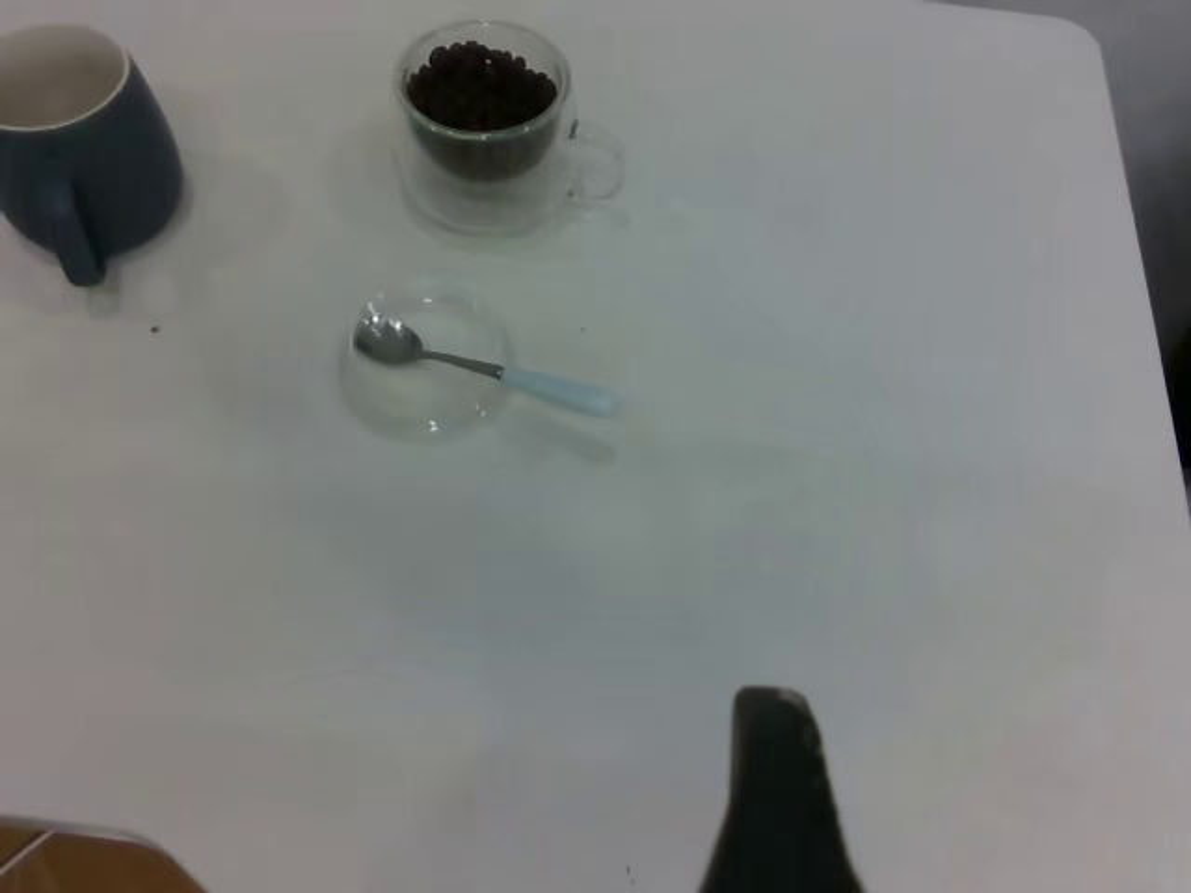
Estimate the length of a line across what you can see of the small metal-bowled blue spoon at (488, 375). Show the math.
Actual size ~ 13.2 cm
Edges: (355, 328), (602, 416)
Size in the image = sqrt((602 - 355)**2 + (416 - 328)**2) = 262 px
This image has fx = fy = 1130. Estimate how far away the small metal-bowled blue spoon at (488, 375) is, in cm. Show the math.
Distance = focal length * actual size / size in the image = 1130 * 13.2 / 262 = 56.9 cm
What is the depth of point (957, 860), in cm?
45.0
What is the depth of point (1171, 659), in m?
0.50
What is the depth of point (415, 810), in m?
0.45
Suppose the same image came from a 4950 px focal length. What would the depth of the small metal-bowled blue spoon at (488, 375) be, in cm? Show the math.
Distance = focal length * actual size / size in the image = 4950 * 13.2 / 262 = 249.4 cm
